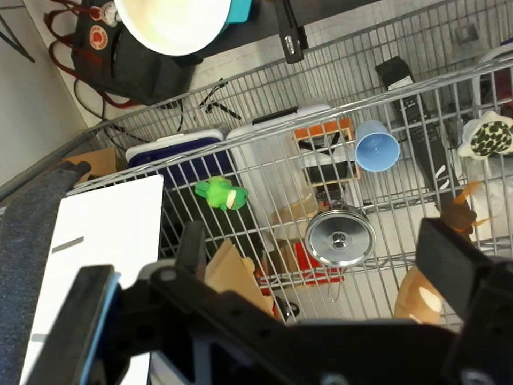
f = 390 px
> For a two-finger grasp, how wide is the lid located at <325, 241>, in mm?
It measures about 101 millimetres.
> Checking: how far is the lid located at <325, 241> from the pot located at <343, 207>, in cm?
About 5.9 centimetres.
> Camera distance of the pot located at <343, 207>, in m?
0.567 metres or so.
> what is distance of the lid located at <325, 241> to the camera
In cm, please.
Close to 58.5 centimetres.
